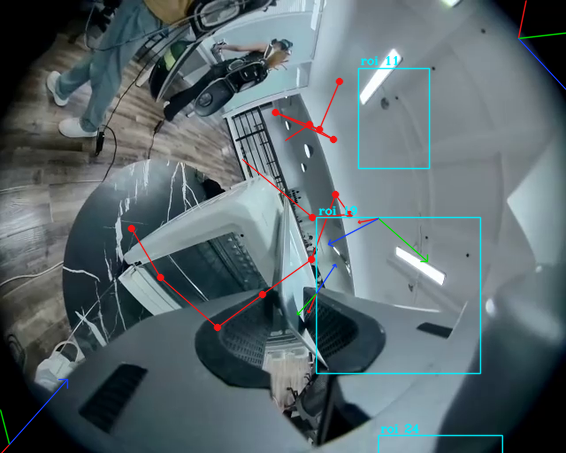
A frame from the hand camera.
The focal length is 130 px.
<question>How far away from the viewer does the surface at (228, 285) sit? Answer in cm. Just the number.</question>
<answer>37.5</answer>
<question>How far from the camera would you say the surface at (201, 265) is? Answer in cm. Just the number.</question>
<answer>29.8</answer>
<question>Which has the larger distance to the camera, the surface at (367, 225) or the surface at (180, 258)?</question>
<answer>surface at (367, 225)</answer>
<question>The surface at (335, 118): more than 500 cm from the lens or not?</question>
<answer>no</answer>
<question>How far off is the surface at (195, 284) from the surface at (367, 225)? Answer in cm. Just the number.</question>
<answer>391.3</answer>
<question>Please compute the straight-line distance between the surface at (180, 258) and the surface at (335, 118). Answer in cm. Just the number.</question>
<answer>396.0</answer>
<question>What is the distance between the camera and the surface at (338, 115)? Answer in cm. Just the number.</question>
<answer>266.2</answer>
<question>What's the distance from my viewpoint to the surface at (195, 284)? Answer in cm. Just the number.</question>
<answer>25.9</answer>
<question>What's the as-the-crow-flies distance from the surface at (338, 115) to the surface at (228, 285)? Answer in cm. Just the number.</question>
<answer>398.5</answer>
